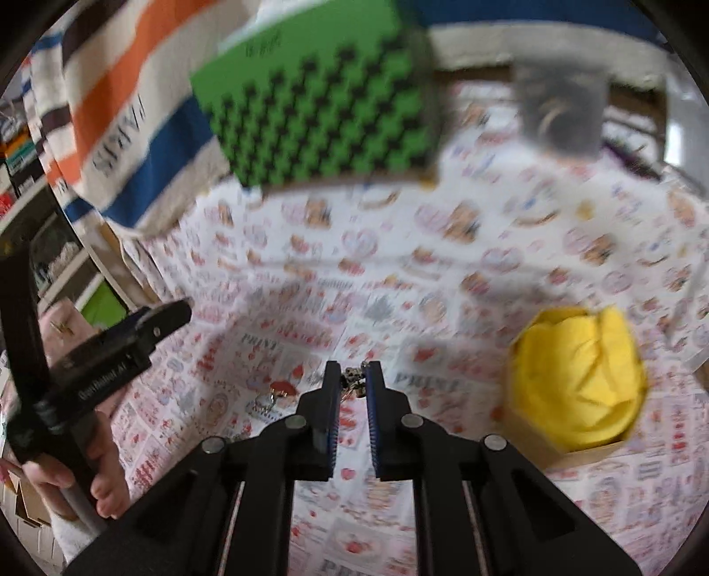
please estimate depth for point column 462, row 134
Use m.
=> 0.193
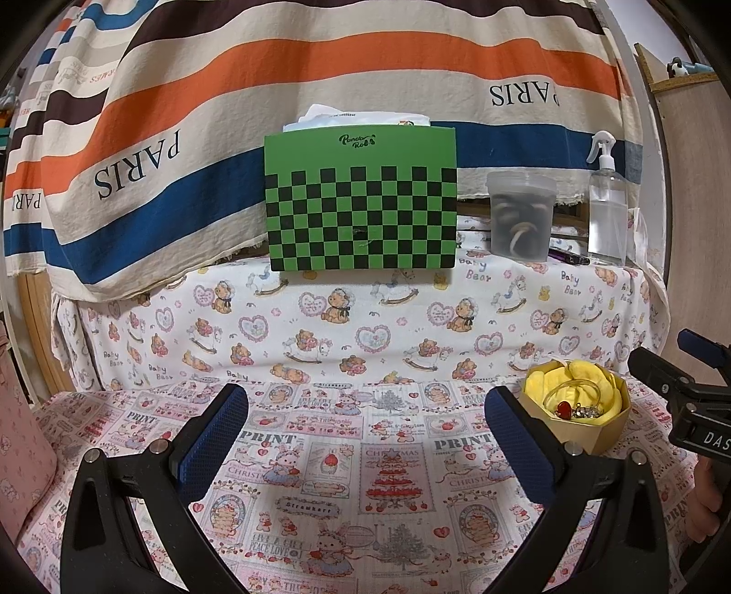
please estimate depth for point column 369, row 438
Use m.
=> 0.231
